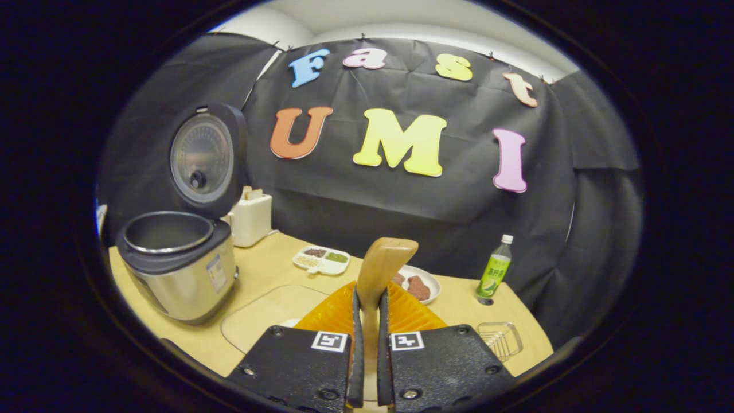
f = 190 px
Estimate the distance between the camera and the spot at pixel column 441, row 102.
About 62.1 cm.
Are the camera and the spot at pixel column 268, row 97 more than 30 cm apart? (Y/N)
Y.
What depth would a depth sensor at the camera report for the spot at pixel column 230, row 311?
About 21.7 cm.
So how far away from us is the spot at pixel column 279, row 176 in this picture?
About 77.7 cm.
